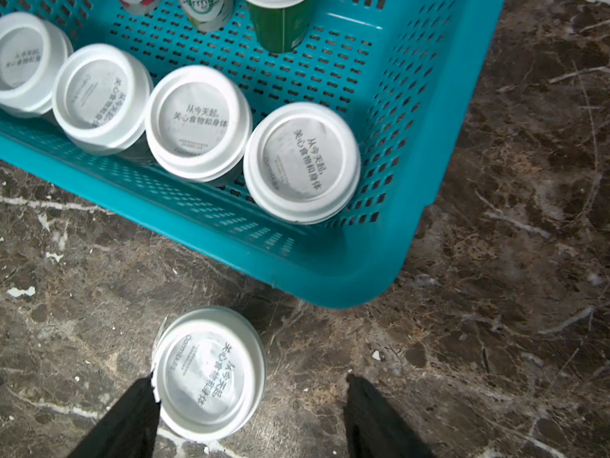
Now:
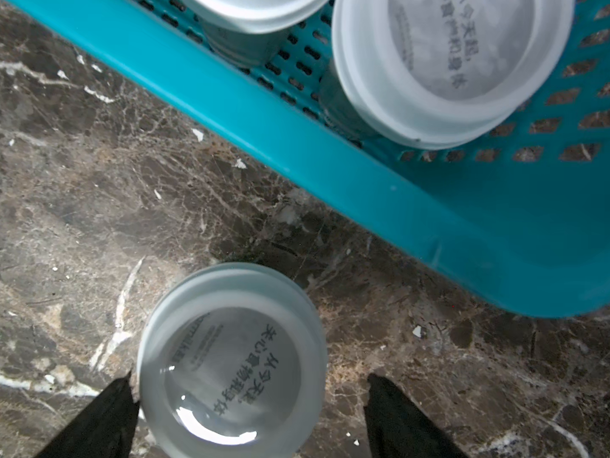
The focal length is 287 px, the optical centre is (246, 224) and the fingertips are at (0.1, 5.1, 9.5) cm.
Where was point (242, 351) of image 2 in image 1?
[211, 360]
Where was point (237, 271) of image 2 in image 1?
[207, 308]
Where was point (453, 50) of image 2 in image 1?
[310, 170]
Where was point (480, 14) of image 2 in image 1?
[321, 150]
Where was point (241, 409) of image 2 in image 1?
[214, 400]
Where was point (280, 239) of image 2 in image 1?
[258, 292]
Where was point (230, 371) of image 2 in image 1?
[205, 374]
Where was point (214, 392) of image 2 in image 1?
[197, 389]
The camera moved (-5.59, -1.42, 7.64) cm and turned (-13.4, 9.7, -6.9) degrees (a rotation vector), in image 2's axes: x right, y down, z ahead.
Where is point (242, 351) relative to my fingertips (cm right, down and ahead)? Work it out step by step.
Match in image 1: (211, 360)
Lens distortion: small
Corrected for the turn = (211, 360) rotated by (13.4, -9.7, 6.9) degrees = (153, 281)
Disparity in x = 153 - 242 = -89 px
Pixels from centre = 153 - 246 = -93 px
Depth = (focal length * move right - pixels from centre * move ahead) / disparity = (287 * (-5.59) - (-93) * 7.64) / (-89) = (-1604.33 - (-710.52)) / (-89) = -893.81 / (-89) = 10.0 cm
Right of the camera: about -0.1 cm
Down from the camera: about 4.1 cm
From the fingertips = (right, down, depth) - fingertips = (-0.1, 4.1, 10.0) - (0.1, 5.1, 9.5) = (-0.2, -1.0, 0.5) cm
If I closed now, would that point be between the fingertips? maybe
